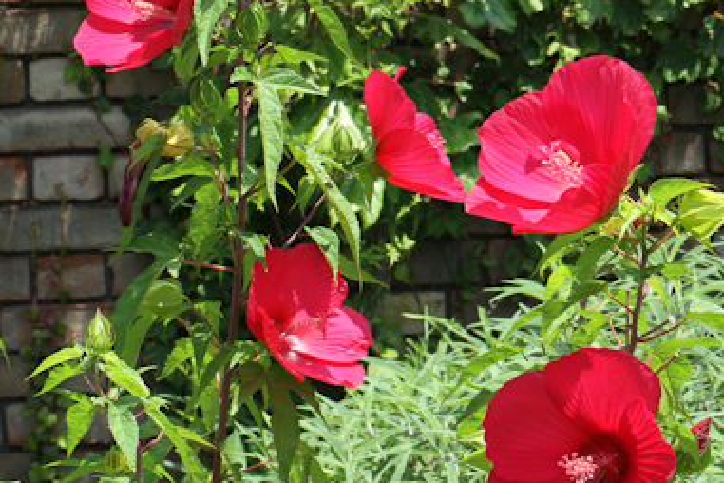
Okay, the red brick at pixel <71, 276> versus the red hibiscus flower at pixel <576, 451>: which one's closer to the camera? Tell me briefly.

The red hibiscus flower is closer.

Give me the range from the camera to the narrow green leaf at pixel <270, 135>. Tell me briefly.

Estimated at 1.36 m.

